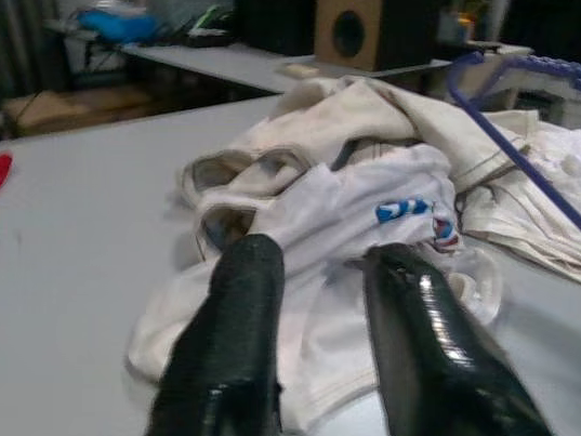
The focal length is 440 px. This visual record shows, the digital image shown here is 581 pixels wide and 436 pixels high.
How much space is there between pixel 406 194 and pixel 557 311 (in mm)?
134

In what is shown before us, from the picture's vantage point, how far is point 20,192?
0.43 metres

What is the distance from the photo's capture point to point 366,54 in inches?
44.16

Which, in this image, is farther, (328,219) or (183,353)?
(328,219)

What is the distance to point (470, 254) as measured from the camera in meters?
0.32

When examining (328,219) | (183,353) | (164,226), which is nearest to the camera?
(183,353)

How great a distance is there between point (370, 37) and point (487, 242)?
0.85 metres

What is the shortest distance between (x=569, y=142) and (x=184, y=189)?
46.5 centimetres

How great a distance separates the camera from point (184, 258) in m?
0.34

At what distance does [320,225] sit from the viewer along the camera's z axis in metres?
0.29

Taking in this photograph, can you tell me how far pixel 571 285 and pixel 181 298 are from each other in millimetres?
295

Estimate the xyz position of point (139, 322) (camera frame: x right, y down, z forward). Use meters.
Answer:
(-0.094, 0.065, 0.270)

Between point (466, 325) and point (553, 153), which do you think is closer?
point (466, 325)

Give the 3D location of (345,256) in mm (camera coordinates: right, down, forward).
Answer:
(37, 26, 296)

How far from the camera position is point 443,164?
1.132 feet

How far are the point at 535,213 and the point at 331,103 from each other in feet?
0.70

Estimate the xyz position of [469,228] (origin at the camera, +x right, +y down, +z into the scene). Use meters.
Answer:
(0.162, 0.010, 0.399)

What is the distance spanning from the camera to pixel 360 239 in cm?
29.9

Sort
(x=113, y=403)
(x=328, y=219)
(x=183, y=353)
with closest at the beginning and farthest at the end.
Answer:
(x=183, y=353), (x=113, y=403), (x=328, y=219)

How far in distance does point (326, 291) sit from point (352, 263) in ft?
0.09

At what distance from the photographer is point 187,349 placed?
0.07 metres

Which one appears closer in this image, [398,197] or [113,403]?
[113,403]

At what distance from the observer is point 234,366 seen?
0.200 feet
